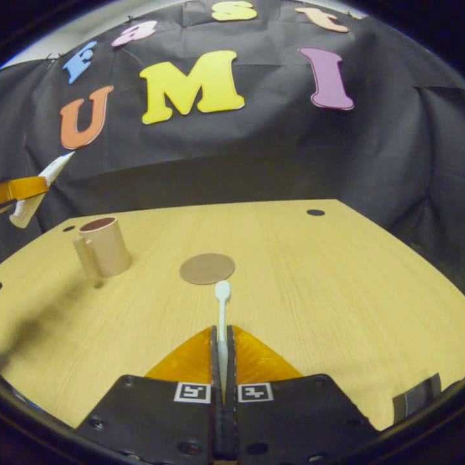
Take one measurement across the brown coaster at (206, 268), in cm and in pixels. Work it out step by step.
Actual span ~ 9.2 cm
Opposite edges: (179, 271), (234, 266)
Apparent span = sqrt((234 - 179)**2 + (271 - 266)**2) = 55 px
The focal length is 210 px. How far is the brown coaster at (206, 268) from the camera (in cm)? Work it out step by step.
Depth = focal length * actual span / apparent span = 210 * 9.2 / 55 = 35.1 cm
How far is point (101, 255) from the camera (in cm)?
30.4
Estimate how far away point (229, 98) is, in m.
0.514
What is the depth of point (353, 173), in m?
0.570
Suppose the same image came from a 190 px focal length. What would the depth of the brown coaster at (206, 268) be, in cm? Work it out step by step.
Depth = focal length * actual span / apparent span = 190 * 9.2 / 55 = 31.8 cm
